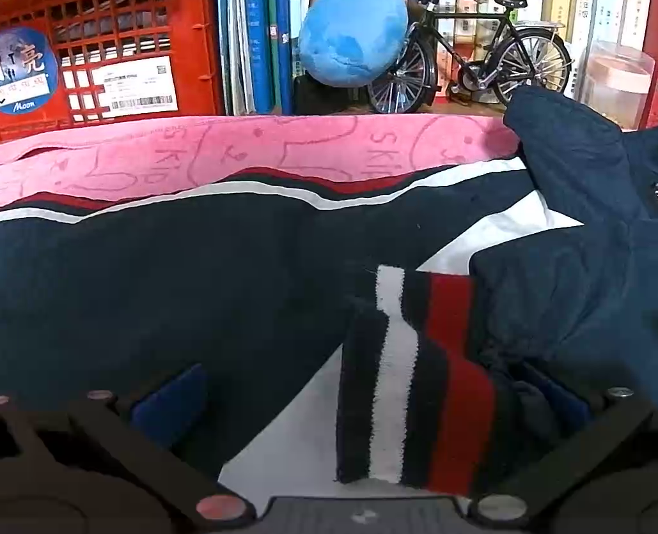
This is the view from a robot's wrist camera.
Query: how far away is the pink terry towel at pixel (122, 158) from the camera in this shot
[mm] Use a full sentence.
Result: Seen from the camera, the pink terry towel at pixel (122, 158) lies at a depth of 280 mm.
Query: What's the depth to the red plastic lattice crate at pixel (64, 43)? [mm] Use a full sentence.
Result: The red plastic lattice crate at pixel (64, 43) appears at a camera distance of 287 mm.
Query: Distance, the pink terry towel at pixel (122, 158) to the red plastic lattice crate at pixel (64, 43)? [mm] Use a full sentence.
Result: The direct distance between the pink terry towel at pixel (122, 158) and the red plastic lattice crate at pixel (64, 43) works out to 116 mm.
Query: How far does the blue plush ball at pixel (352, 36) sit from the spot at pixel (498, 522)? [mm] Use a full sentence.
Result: The distance of the spot at pixel (498, 522) from the blue plush ball at pixel (352, 36) is about 264 mm.
